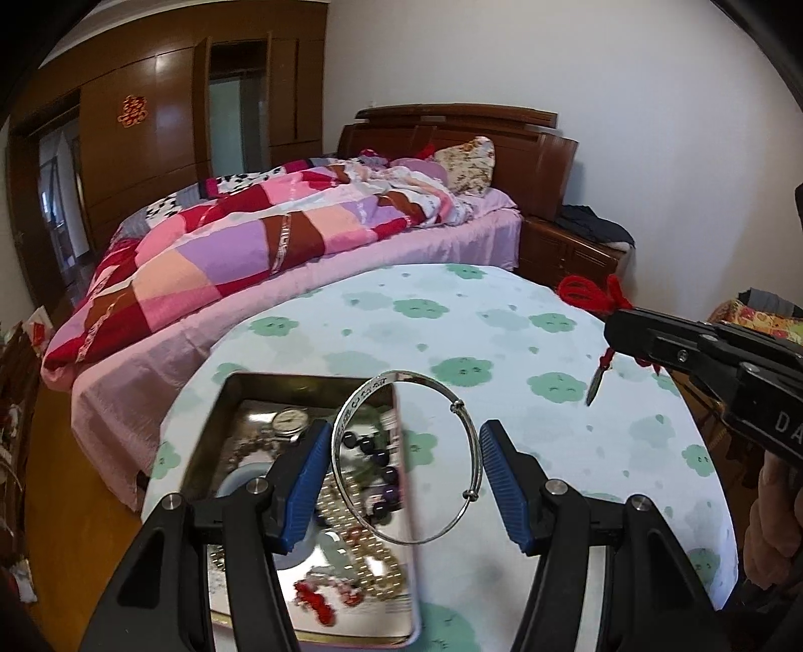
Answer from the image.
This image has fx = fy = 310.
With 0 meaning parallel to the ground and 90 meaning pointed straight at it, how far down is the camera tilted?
37 deg
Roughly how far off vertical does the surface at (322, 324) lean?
90 deg
